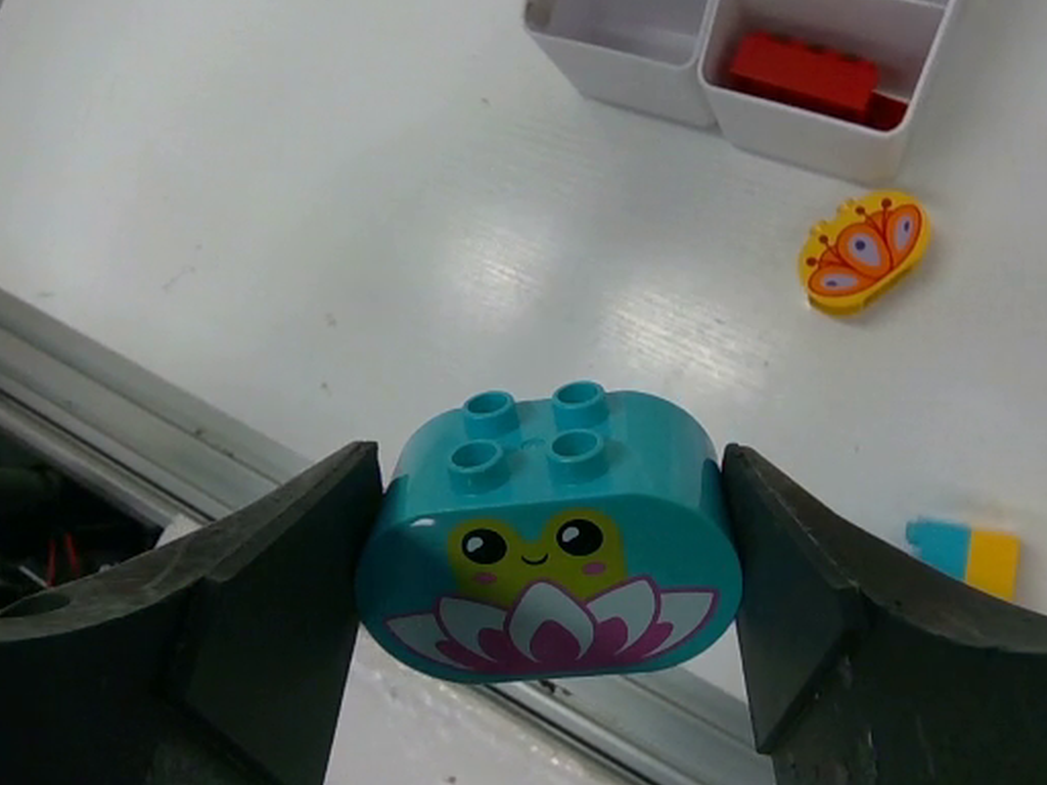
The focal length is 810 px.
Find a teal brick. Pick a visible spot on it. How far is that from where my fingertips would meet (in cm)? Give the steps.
Where the fingertips would meet: at (548, 465), depth ≈ 14.9 cm
Teal brick: at (547, 555), depth ≈ 12.2 cm
Forward = object depth − fingertip depth = 12.2 − 14.9 = -2.7 cm
Right of the fingertips ≈ 0.1 cm
Down from the fingertips ≈ 1.0 cm
Straight-line distance = √(forward² + right² + down²) = √((-2.7)² + 0.1² + 1.0²) = 2.9 cm
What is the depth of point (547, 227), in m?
0.45
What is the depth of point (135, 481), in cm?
52.3
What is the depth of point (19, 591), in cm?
53.3
